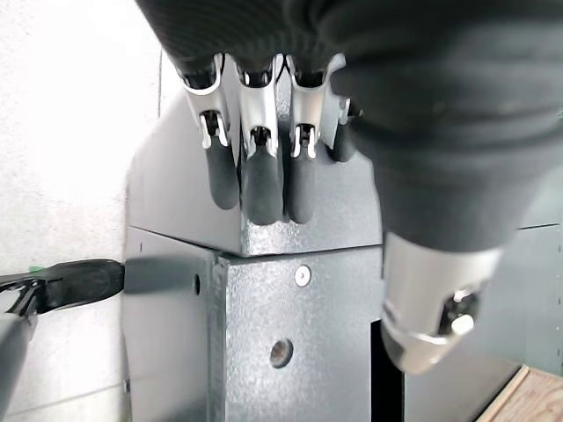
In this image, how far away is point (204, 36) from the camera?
0.228ft

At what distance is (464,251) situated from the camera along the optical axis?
0.058 m

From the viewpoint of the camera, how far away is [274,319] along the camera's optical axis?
14.3 centimetres

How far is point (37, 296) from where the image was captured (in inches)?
14.93

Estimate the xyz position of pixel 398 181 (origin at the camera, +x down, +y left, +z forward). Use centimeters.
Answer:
(-1.0, -2.3, 5.8)

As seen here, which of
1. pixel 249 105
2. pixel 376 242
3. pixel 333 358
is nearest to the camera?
pixel 249 105

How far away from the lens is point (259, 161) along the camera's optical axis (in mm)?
114

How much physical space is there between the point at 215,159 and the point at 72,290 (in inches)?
16.78

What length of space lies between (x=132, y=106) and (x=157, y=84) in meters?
0.062

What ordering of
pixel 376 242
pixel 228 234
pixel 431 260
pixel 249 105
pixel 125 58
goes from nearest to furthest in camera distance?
pixel 431 260 < pixel 249 105 < pixel 228 234 < pixel 376 242 < pixel 125 58

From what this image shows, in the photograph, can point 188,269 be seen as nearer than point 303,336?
No

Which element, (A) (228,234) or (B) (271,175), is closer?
(B) (271,175)

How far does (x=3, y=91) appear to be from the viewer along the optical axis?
39.9 cm

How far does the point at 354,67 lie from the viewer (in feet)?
0.182

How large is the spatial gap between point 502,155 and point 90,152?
1.812ft

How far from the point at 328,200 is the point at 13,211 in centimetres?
49.3

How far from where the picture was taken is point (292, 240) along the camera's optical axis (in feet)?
0.485

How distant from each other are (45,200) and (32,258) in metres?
0.090

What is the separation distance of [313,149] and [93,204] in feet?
1.529

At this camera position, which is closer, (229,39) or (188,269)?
(229,39)

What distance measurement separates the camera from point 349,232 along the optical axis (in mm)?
175

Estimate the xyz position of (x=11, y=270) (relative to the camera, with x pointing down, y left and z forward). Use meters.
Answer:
(0.065, 0.407, 0.407)

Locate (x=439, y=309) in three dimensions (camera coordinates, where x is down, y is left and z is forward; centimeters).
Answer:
(2.0, -3.7, 6.8)
